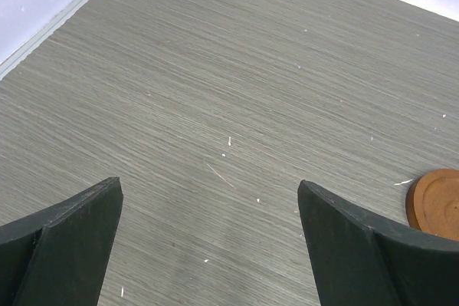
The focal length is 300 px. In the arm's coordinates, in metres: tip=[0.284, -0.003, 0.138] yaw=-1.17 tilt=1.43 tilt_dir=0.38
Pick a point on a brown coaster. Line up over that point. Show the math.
Brown coaster: pixel (432, 199)
Where the gripper would land: (189, 246)
Offset right in the picture ≈ 0.237 m
Offset up in the picture ≈ 0.051 m
Picture right, in the arm's axes = (cos(yaw), sin(yaw)) = (cos(-1.17), sin(-1.17)) = (0.390, -0.921)
Picture up, in the arm's axes = (-sin(yaw), cos(yaw)) = (0.921, 0.390)
Move = offset right · picture right + offset up · picture up = 0.237 · (0.390, -0.921) + 0.051 · (0.921, 0.390) = (0.139, -0.198) m
Goal = tip + move = (0.284, -0.003) + (0.139, -0.198) = (0.423, -0.201) m
Distance to move = √(0.139² + (-0.198)²) = 0.242 m
Lined up before moving (within 0.02 m)? 0.242 ≥ 0.02, so no
